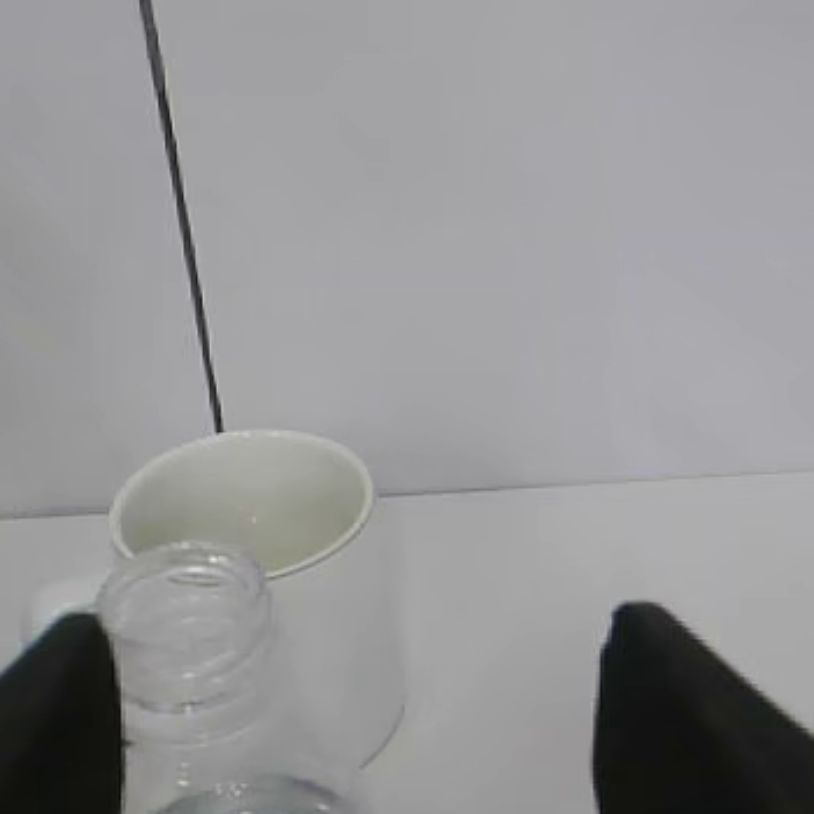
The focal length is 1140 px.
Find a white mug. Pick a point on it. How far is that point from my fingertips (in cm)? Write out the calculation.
Where the fingertips would meet: pixel (361, 701), depth ≈ 12.1 cm
White mug: pixel (287, 498), depth ≈ 38.2 cm
Forward = object depth - fingertip depth = 38.2 - 12.1 = 26.1 cm
Right of the fingertips ≈ -2.7 cm
Down from the fingertips ≈ -1.3 cm
Total distance = √(forward² + right² + down²) = √(26.1² + (-2.7)² + (-1.3)²) = 26.3 cm
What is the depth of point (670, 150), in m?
0.41
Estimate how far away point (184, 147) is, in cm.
41.0
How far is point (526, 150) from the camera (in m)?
0.41
